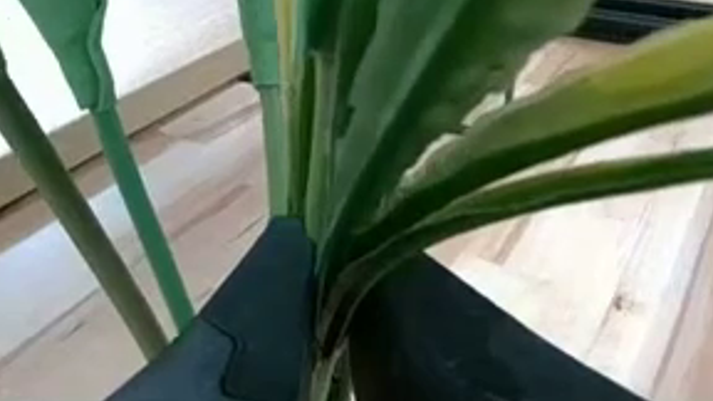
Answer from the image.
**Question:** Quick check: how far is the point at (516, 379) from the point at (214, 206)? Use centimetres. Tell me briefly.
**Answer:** Roughly 37.6 cm in a straight line.

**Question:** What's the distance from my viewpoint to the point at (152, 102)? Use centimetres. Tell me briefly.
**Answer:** Roughly 21.4 cm.

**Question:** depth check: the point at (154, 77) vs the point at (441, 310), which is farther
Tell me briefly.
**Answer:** The point at (154, 77) is deeper.

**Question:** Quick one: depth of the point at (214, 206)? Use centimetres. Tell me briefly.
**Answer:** Somewhere near 43.2 cm.

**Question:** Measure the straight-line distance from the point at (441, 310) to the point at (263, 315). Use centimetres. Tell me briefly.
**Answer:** 1.7 cm or so.

